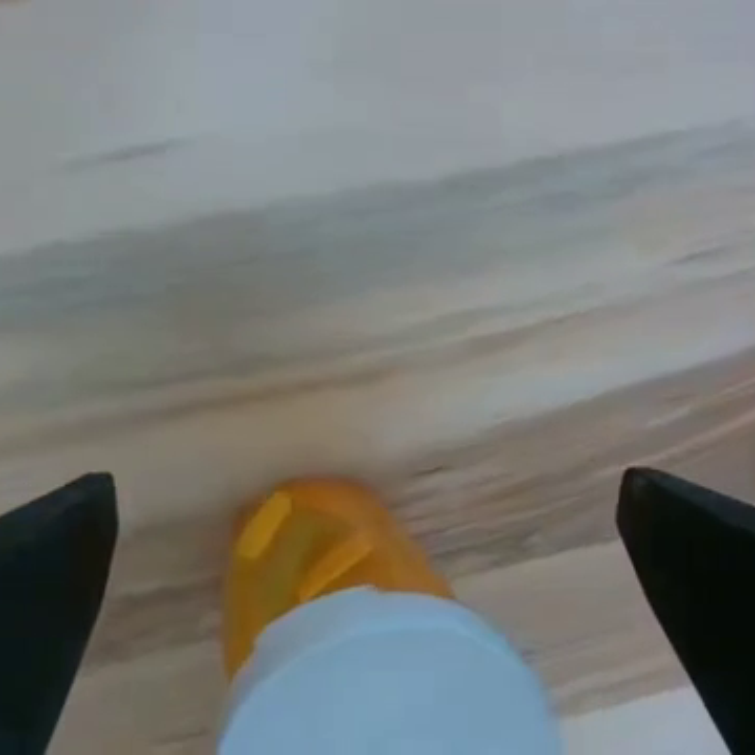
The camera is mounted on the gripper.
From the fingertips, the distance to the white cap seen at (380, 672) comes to 0.037 m.
